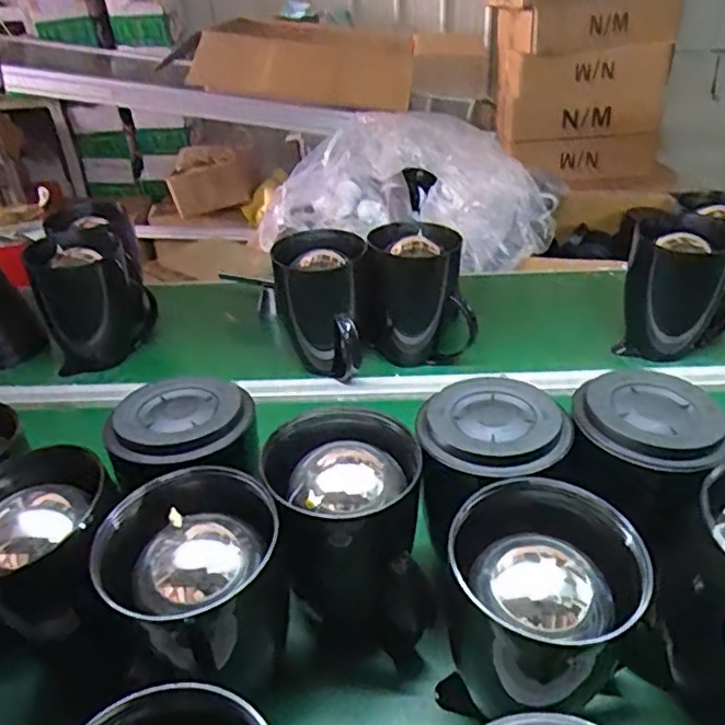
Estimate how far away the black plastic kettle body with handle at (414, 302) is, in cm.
92.4
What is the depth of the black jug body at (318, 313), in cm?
88.9
